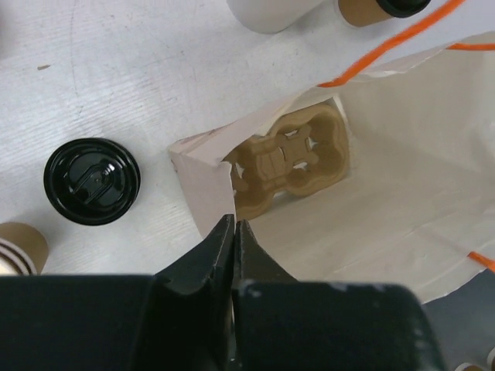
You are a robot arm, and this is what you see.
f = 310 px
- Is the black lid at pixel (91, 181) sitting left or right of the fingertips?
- Left, as far as I can tell.
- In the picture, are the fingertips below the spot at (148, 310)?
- No.
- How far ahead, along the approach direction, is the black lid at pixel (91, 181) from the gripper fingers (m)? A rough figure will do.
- Roughly 0.12 m.
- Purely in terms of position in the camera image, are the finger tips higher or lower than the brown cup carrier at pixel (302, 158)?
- In the camera image, the finger tips appear lower than the brown cup carrier at pixel (302, 158).
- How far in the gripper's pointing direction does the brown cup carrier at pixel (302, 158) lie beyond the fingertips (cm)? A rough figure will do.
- About 20 cm along the axis.
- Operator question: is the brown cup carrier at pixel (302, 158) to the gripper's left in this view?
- No
